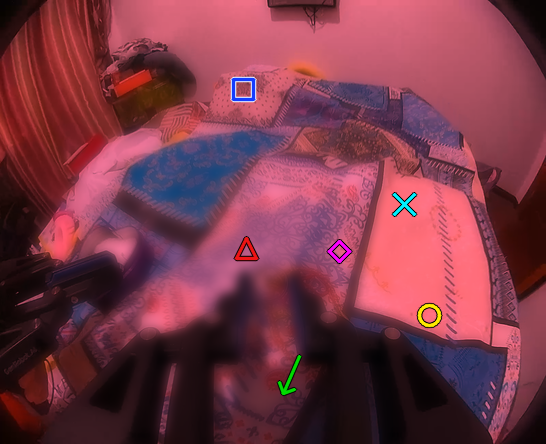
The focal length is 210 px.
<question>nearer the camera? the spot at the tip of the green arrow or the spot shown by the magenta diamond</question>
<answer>The spot at the tip of the green arrow</answer>
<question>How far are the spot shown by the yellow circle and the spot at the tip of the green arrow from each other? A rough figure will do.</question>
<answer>12 cm</answer>
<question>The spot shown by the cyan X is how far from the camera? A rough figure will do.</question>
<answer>20 cm</answer>
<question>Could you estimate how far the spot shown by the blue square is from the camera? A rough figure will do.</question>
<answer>50 cm</answer>
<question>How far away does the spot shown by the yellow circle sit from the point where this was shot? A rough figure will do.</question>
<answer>12 cm</answer>
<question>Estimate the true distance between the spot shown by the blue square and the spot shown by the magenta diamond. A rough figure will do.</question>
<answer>54 cm</answer>
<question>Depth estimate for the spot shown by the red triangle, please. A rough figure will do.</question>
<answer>16 cm</answer>
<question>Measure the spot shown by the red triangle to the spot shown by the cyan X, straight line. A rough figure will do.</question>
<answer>18 cm</answer>
